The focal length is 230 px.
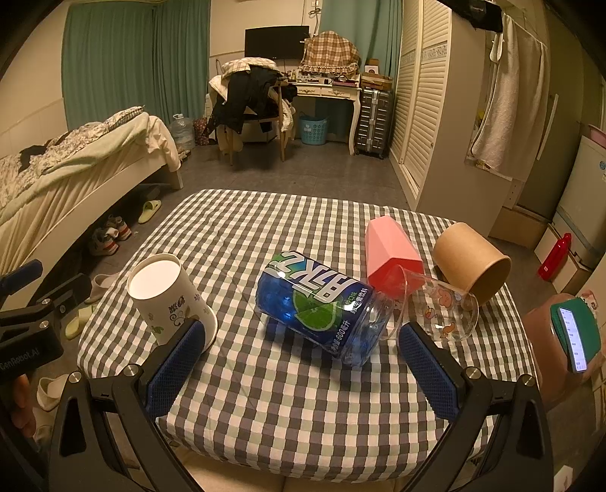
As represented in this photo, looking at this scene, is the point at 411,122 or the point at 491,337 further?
the point at 411,122

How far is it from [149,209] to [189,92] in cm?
227.9

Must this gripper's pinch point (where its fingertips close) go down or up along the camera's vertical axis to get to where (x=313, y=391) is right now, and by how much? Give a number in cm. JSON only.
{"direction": "down", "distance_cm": 8.0}

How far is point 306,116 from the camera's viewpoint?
2.28 m

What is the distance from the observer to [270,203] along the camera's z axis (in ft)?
1.28

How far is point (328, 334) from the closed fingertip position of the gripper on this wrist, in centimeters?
4.9

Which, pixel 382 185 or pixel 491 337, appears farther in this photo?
pixel 382 185

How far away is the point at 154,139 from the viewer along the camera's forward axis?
110.8cm

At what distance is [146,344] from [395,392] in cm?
24.6

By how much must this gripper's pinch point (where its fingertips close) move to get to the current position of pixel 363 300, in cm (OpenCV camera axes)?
(4.3, -0.2, 3.7)

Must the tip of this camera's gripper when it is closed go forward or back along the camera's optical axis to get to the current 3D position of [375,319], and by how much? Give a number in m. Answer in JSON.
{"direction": "forward", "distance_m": 0.038}

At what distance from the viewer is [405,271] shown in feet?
0.61

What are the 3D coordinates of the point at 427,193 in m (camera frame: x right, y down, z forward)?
(0.702, -0.343, 1.161)

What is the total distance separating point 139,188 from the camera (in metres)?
1.46

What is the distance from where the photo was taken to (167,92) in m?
2.35

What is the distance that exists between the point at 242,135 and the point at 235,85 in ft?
3.28

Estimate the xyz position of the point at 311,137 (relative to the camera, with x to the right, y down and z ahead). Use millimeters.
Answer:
(88, -1251, 2288)

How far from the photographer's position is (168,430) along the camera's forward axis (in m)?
0.13

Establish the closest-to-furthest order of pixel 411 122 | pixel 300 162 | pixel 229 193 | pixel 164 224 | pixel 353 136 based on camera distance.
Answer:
pixel 164 224, pixel 229 193, pixel 411 122, pixel 300 162, pixel 353 136

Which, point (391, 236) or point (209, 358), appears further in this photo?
point (391, 236)

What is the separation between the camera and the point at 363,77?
171.1cm

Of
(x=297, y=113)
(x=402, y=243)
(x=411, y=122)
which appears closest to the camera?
(x=402, y=243)

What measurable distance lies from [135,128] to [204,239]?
119.5 centimetres

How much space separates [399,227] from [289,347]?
7.33 inches

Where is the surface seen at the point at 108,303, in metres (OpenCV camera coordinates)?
(-0.248, 0.063, 0.214)

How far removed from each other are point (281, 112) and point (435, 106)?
1.14 meters

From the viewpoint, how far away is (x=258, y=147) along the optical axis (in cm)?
222.5
